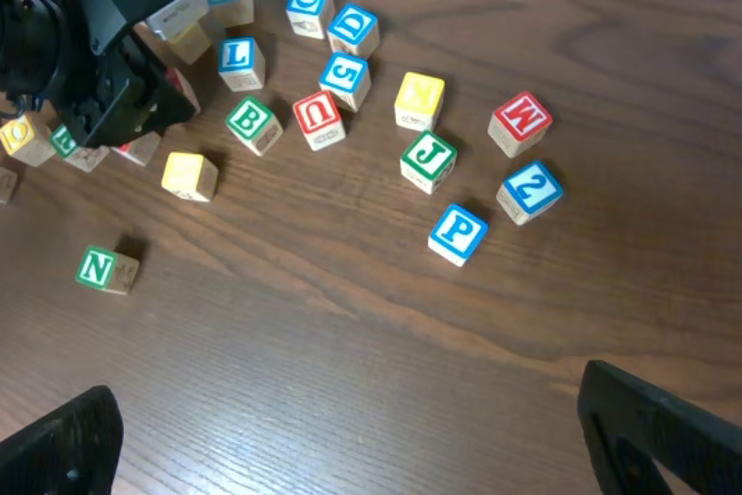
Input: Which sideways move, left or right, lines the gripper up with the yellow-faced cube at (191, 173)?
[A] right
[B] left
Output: B
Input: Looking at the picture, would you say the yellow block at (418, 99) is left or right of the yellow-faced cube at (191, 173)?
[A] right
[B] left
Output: A
